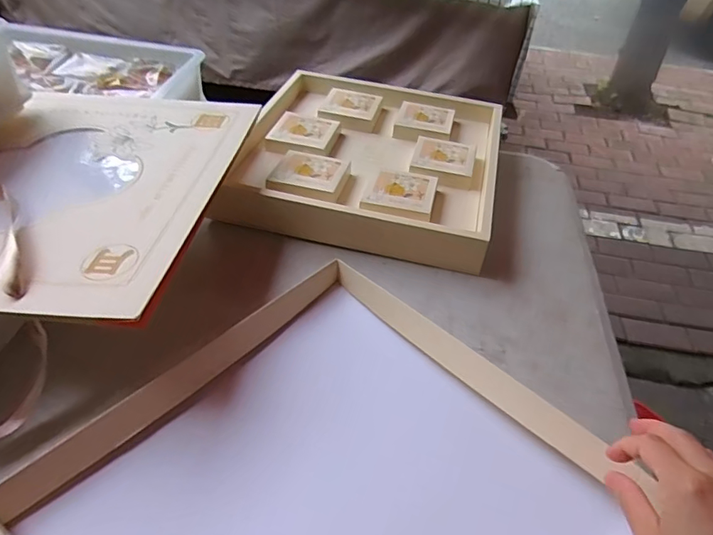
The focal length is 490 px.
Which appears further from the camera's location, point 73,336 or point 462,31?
point 462,31

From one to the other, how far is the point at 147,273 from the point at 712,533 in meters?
0.425

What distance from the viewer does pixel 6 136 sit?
0.583 m

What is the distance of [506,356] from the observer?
49.6 centimetres

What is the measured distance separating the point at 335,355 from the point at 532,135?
7.860ft

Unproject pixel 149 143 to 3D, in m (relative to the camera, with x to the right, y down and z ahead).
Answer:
(-0.234, -0.141, 0.577)

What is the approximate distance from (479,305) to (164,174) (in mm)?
366

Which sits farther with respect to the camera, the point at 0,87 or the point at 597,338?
the point at 0,87

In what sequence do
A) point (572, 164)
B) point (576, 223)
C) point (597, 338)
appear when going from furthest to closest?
point (572, 164), point (576, 223), point (597, 338)

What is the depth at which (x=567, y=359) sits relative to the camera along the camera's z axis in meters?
0.495

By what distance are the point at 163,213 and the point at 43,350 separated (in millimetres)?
150

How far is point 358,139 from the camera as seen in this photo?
739 mm

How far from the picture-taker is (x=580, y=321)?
529 millimetres

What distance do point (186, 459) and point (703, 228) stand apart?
7.448 ft

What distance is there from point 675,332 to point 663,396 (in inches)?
10.62

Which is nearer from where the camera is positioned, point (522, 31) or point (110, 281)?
point (110, 281)

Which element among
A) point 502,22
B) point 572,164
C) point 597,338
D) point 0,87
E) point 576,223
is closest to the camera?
point 597,338

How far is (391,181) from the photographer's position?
61.6cm

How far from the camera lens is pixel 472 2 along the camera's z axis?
192.3 cm

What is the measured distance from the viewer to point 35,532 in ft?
1.255

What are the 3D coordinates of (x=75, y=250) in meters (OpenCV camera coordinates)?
(-0.236, -0.015, 0.433)

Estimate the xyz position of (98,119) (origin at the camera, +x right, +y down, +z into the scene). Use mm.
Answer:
(-307, -177, 612)

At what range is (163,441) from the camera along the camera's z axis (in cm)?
43.4
